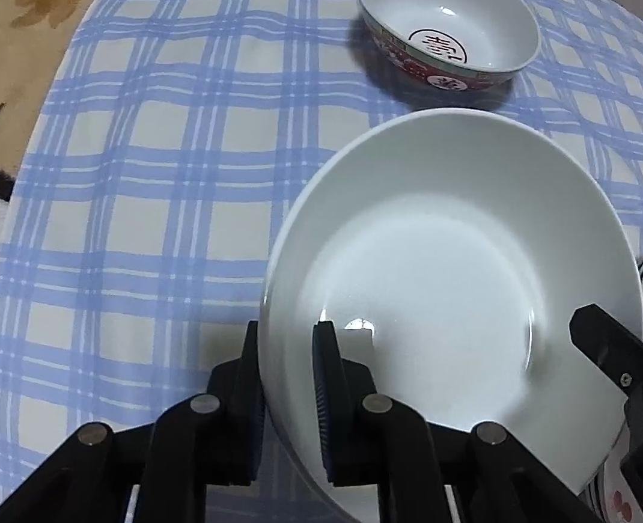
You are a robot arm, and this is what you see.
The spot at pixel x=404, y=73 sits 20 cm from the camera.
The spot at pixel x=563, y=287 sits 15 cm from the camera.
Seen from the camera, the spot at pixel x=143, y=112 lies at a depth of 18 cm.
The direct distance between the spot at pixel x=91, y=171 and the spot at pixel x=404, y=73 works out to 19 cm.
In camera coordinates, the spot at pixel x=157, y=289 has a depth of 16 cm.
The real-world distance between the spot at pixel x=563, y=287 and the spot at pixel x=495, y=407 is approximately 6 cm.
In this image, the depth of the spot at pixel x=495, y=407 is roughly 15 cm.
